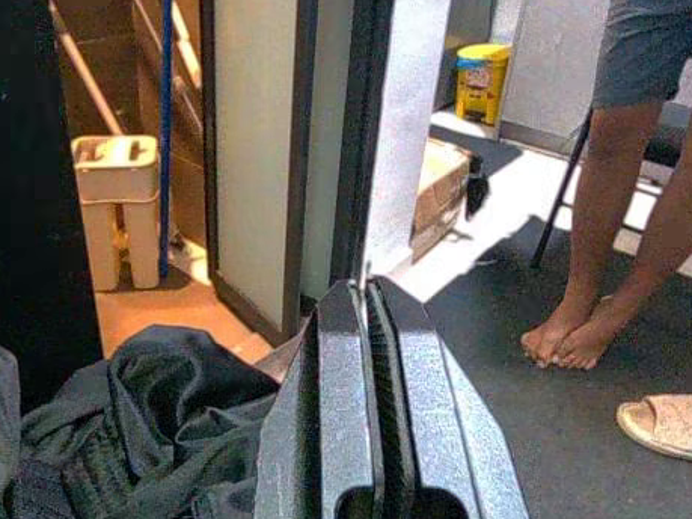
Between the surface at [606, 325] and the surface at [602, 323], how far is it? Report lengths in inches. It comes to 0.3 inches.
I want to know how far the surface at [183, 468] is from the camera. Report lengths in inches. Estimated at 12.8 inches.
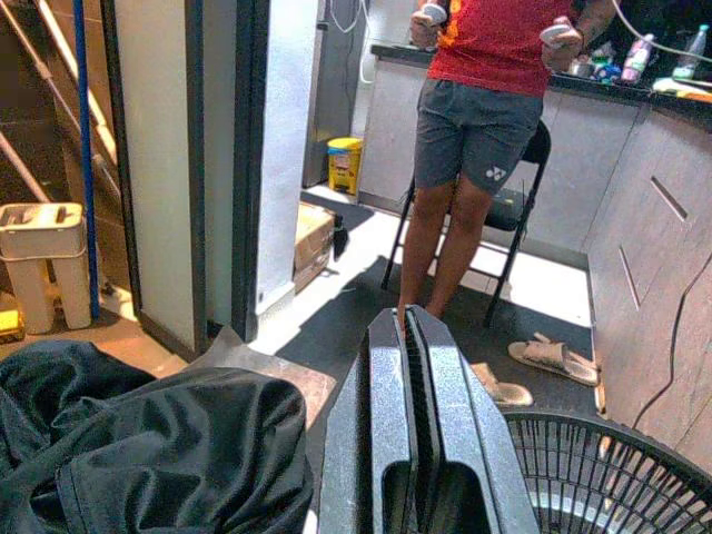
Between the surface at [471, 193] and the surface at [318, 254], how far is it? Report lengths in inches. It comes to 23.9 inches.
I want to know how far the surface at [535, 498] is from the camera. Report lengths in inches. Estimated at 14.9 inches.
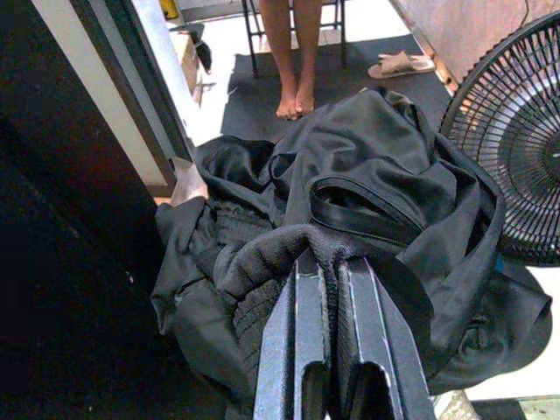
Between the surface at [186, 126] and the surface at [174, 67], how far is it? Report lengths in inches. It comes to 7.4 inches.
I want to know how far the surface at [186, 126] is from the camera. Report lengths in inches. Estimated at 47.0 inches.
